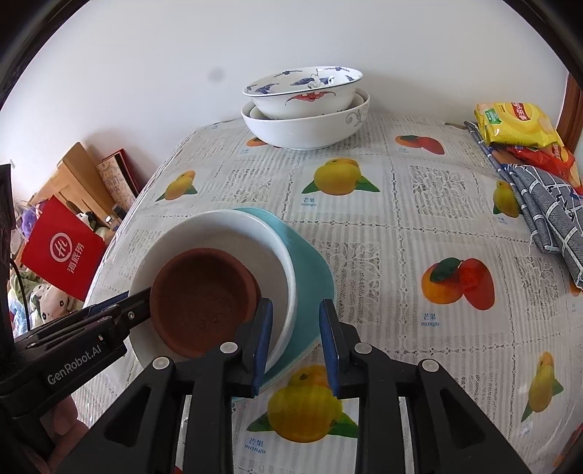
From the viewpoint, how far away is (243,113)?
277 millimetres

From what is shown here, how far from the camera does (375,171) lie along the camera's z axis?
250mm

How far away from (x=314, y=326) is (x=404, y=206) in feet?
0.553

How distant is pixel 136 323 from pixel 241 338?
0.083m

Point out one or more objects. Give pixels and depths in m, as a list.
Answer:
- painted bowl (302, 91): 0.213 m
- worktop (401, 233): 0.204 m
- big white bowl (306, 127): 0.244 m
- brown clay bowl (204, 302): 0.134 m

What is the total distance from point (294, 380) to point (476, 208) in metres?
0.270

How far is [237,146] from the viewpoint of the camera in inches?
13.79

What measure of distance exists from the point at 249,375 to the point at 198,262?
0.094 meters

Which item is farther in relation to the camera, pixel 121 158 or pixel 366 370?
pixel 121 158

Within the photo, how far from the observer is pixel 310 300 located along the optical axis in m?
0.136

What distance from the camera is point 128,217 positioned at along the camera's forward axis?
30.6 centimetres

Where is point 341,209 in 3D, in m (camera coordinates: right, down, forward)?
(0.049, -0.042, 0.233)

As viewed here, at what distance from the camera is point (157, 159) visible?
1.771 feet

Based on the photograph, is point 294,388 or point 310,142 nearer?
point 294,388

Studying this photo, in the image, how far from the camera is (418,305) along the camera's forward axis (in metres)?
0.163

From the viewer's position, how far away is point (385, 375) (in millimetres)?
61

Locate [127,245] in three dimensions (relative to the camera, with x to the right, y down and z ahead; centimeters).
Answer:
(-25.1, -0.5, 26.5)

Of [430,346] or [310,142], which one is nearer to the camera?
[430,346]
